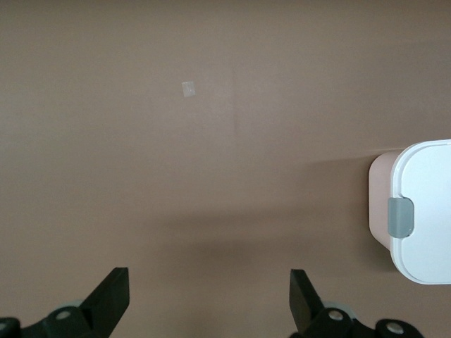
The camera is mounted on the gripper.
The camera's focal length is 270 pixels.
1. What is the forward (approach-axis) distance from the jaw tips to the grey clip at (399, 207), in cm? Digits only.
26.6
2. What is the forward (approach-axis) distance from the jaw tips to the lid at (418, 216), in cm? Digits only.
26.7
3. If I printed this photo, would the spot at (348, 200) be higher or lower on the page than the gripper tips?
Higher
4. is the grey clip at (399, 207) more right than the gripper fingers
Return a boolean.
True
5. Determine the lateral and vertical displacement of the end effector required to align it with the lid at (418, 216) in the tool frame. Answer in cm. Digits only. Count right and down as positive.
[31.5, 3.2]
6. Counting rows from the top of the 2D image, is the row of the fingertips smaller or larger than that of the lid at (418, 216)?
Larger
